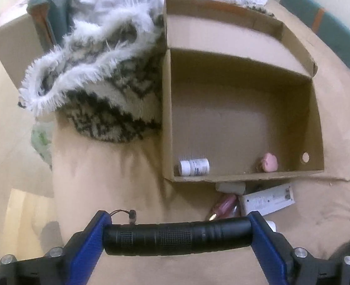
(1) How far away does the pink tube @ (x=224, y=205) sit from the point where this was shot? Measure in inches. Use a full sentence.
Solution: The pink tube @ (x=224, y=205) has a depth from the camera of 11 inches.
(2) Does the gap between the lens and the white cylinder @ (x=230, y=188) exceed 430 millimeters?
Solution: No
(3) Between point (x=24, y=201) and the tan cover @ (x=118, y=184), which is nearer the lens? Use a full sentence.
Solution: Depth-wise, of the tan cover @ (x=118, y=184) and point (x=24, y=201), the nearer is the tan cover @ (x=118, y=184).
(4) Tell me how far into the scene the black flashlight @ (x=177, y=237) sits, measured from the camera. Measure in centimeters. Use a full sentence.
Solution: The black flashlight @ (x=177, y=237) has a depth from the camera of 9 centimeters.
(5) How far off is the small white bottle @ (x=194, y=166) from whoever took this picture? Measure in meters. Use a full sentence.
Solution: The z-distance from the camera to the small white bottle @ (x=194, y=166) is 0.31 meters.
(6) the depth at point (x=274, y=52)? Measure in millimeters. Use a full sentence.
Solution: Seen from the camera, point (x=274, y=52) lies at a depth of 313 millimeters.
